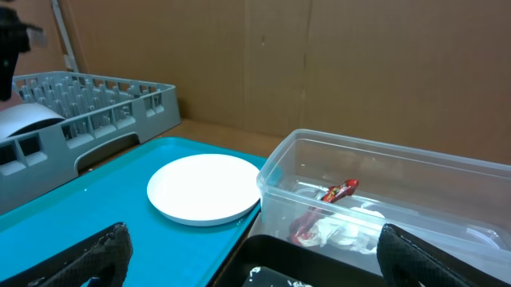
(1) distance gripper fingertips→the plate near column 203, row 190?
Solution: approx. 34.1 centimetres
(2) distance gripper fingertips→the teal tray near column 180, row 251?
Solution: approx. 25.8 centimetres
